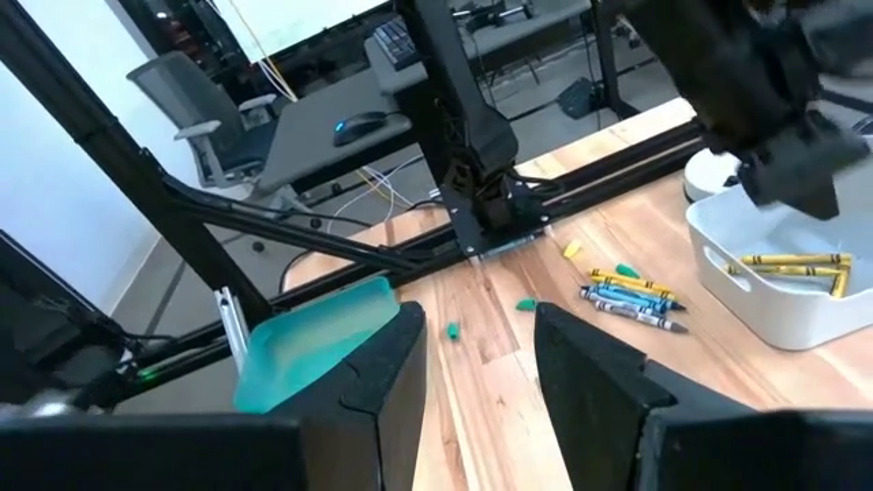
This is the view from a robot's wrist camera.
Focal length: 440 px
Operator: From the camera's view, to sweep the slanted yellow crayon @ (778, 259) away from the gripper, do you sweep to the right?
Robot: Yes
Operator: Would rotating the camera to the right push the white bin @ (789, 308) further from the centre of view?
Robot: No
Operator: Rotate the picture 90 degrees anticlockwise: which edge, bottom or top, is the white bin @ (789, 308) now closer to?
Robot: Top
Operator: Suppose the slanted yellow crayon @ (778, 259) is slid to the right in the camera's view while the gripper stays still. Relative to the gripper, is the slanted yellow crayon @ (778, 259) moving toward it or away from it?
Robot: Away from it
